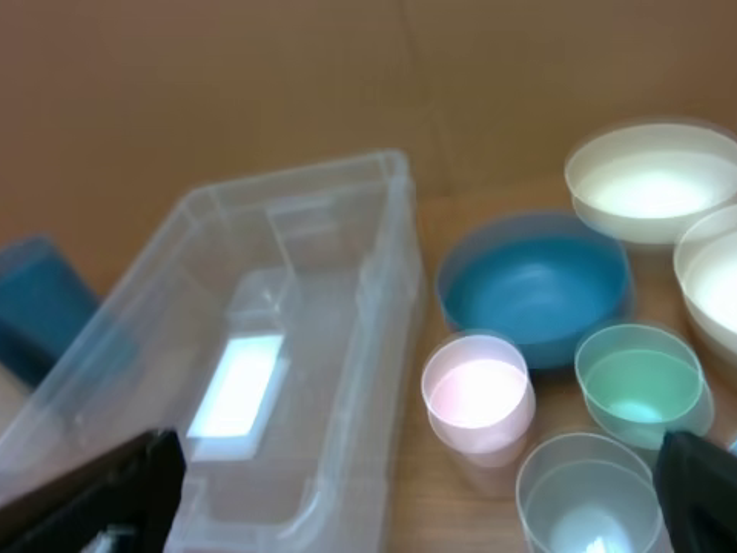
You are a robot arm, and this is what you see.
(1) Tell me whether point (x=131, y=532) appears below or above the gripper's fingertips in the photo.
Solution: Below
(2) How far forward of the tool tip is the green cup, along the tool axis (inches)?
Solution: 8.9
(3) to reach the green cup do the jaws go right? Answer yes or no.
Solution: Yes
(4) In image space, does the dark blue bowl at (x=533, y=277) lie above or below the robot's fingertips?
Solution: Above
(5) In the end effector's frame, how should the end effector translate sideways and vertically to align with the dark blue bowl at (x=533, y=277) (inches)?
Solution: right 4.9, down 5.7
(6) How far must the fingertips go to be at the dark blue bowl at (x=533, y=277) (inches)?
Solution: 17.4
